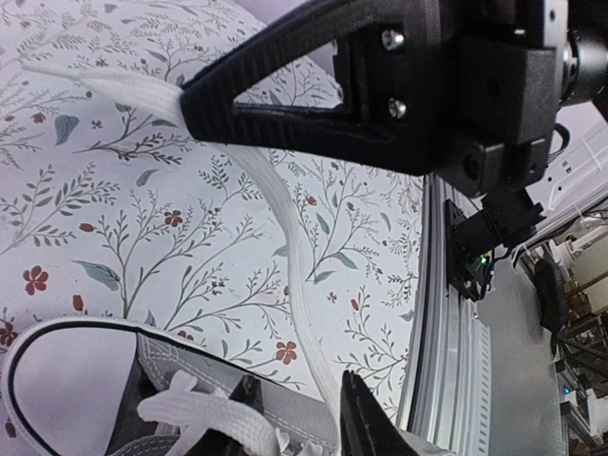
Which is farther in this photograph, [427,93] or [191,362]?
[191,362]

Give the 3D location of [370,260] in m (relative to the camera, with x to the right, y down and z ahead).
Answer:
(0.071, 0.038, 0.323)

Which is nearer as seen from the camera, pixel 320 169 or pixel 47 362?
pixel 47 362

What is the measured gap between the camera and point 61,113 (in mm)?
195

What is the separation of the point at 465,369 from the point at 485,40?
1.206ft

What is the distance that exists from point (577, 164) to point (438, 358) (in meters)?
0.294

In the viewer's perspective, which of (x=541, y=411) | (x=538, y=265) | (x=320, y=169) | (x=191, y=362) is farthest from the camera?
(x=538, y=265)

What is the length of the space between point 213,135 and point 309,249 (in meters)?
0.199

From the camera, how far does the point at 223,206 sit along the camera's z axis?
0.249 m

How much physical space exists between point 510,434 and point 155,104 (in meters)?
0.513

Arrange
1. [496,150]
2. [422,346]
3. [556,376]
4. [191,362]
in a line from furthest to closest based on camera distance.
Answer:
[556,376]
[422,346]
[191,362]
[496,150]

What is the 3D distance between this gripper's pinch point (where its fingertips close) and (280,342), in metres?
0.126

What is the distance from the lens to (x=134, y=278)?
0.178 meters

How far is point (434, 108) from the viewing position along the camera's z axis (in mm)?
85

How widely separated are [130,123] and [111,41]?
0.430 ft

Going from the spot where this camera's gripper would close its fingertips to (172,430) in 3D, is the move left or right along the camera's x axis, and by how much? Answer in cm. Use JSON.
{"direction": "left", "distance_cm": 5.3}

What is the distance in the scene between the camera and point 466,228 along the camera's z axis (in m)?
0.445

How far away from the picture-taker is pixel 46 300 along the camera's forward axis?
0.137 metres

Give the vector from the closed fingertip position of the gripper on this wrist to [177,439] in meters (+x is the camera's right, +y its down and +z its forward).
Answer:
(-0.050, 0.035, 0.010)

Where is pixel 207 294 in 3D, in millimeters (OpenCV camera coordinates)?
(-61, 46, 203)

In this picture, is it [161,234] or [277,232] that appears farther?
[277,232]

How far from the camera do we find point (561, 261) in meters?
1.012

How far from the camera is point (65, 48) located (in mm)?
224

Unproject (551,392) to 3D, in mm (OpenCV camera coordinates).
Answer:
(516, 349, 466)

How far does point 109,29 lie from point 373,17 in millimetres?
348

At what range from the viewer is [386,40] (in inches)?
3.10

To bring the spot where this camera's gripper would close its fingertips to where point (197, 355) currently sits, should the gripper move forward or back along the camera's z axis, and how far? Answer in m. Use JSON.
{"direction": "forward", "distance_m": 0.055}
